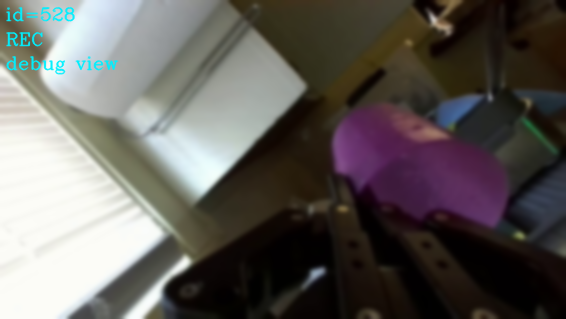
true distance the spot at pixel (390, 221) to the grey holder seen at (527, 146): 0.385 meters
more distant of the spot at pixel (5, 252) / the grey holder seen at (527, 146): the grey holder seen at (527, 146)
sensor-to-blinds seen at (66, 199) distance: 0.442 meters
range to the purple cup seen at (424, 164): 0.134 meters
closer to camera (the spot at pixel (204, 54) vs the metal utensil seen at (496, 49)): the metal utensil seen at (496, 49)
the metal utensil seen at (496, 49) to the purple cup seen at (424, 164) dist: 0.373 meters
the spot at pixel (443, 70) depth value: 1.382 meters
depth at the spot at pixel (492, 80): 0.419 meters
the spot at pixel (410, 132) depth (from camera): 0.144 meters
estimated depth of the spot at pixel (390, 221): 0.116 meters
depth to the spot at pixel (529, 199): 0.388 meters
